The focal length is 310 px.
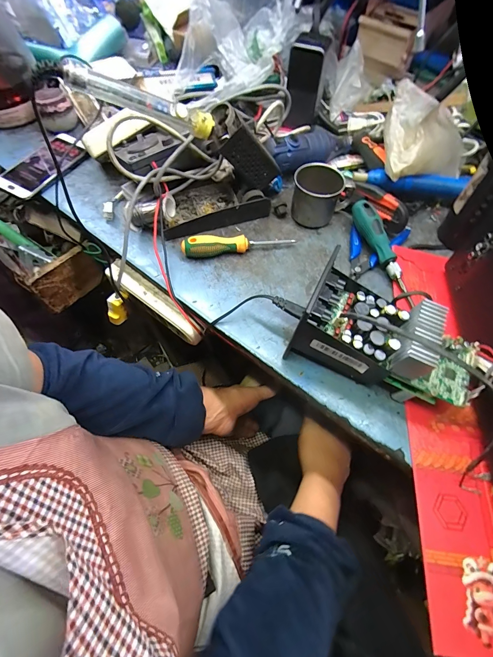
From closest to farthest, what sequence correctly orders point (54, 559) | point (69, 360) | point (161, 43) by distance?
point (54, 559) < point (69, 360) < point (161, 43)

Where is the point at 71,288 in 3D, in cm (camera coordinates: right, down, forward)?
(-33.1, -7.7, 58.6)

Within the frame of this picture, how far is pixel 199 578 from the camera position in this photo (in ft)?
1.09

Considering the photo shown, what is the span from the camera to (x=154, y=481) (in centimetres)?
34.6

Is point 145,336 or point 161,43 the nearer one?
point 161,43

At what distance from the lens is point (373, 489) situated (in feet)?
2.98

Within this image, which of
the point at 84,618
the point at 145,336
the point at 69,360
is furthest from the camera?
the point at 145,336

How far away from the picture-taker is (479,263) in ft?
1.14

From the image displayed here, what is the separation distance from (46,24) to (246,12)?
45.3 centimetres

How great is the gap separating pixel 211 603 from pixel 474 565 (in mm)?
284

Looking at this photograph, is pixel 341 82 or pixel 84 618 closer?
pixel 84 618

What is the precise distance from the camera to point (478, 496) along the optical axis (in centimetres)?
29.5

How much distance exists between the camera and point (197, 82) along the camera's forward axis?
0.52 m

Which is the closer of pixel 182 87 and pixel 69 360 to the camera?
pixel 69 360

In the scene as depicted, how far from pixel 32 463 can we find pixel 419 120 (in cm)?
55.3

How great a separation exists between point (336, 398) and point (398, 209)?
273mm

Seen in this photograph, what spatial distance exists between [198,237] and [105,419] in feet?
0.85

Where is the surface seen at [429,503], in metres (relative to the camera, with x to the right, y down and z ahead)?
(0.175, 0.168, 0.295)

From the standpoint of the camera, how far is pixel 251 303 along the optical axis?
403 millimetres

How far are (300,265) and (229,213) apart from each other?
128mm

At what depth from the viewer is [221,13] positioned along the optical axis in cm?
45.4

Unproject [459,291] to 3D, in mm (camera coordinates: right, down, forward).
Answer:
(261, -46, 377)

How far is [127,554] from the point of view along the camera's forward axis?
241 millimetres
